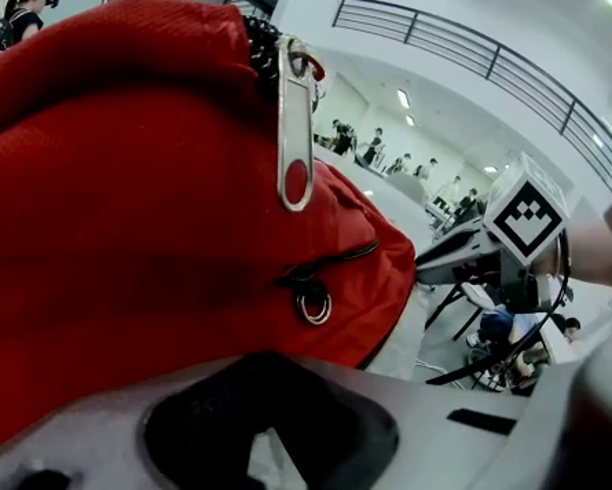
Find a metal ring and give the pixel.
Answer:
(312,306)

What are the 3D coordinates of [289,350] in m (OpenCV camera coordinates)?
(-0.007, 0.057, 0.105)

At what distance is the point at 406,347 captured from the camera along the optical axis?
0.17m

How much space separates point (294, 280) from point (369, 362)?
0.277 feet

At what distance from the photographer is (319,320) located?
12.9cm

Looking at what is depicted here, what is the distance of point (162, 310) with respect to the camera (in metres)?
0.07

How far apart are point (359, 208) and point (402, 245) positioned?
98mm

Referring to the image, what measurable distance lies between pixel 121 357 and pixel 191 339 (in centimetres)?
3.2

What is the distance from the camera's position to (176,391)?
6.1 centimetres

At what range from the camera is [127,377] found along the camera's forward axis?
0.177 ft

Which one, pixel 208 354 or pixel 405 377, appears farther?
pixel 405 377

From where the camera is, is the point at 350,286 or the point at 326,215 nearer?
the point at 326,215

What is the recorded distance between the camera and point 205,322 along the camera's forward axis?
3.33 inches

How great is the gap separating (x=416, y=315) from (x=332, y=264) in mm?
128

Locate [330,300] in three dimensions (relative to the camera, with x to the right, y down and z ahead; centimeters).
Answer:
(1.8, 3.9, 14.4)

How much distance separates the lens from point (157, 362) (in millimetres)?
65

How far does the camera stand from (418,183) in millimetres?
1434
